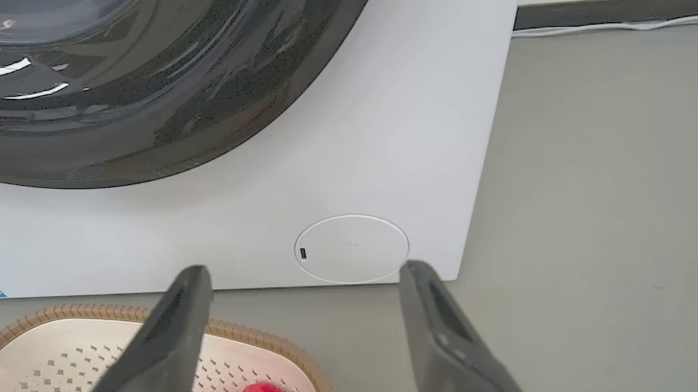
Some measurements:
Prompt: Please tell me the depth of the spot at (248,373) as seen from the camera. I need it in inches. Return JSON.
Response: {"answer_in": 14.2}

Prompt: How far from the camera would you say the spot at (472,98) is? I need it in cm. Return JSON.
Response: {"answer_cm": 32.2}

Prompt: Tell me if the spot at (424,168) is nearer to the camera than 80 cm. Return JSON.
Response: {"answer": true}

